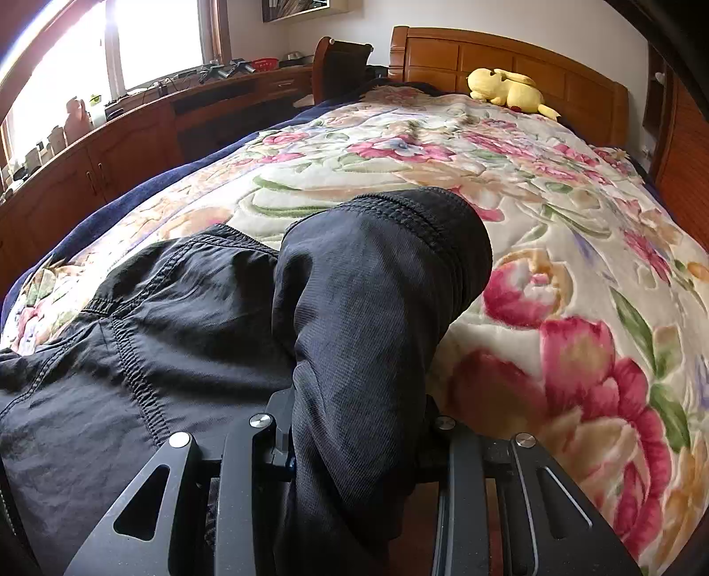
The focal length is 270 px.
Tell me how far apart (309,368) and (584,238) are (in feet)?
1.085

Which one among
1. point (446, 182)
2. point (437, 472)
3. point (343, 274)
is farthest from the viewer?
point (446, 182)

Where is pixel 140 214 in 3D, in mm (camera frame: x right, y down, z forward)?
(-345, -132, 342)

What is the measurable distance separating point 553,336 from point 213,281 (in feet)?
0.782

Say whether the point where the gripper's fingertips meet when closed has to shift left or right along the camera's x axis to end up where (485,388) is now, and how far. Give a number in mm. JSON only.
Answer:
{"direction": "right", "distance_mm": 75}

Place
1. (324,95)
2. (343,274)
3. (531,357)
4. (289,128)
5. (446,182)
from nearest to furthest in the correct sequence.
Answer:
(343,274) < (531,357) < (446,182) < (289,128) < (324,95)

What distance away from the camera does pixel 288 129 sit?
2.195 ft

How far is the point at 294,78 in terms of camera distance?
123.6 cm

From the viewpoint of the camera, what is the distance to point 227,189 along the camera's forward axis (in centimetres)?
35.7

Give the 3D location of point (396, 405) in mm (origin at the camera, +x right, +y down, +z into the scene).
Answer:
(12, 29, 69)

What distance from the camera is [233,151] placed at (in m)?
0.571

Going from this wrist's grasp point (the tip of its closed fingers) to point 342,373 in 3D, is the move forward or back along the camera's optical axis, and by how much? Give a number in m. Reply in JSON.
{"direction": "back", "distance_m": 0.054}

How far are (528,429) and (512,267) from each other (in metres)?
0.136

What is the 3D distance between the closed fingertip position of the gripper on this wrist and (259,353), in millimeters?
58

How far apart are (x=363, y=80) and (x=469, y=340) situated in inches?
57.37

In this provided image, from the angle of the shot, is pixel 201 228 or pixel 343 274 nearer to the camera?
pixel 343 274

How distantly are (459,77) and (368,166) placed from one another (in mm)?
1285

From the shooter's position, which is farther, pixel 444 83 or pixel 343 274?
pixel 444 83

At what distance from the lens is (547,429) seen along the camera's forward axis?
4.49 inches

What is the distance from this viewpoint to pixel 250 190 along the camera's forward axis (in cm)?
34.4

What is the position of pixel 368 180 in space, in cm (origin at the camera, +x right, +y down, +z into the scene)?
(2.1, -14.9, 33.8)

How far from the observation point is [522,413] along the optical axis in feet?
0.406

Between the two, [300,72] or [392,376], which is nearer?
[392,376]

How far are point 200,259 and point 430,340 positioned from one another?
0.179 metres

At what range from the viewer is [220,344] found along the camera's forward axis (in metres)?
0.150

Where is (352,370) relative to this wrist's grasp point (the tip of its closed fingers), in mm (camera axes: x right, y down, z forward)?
(-1, -16, -54)

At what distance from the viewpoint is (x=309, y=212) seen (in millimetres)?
283
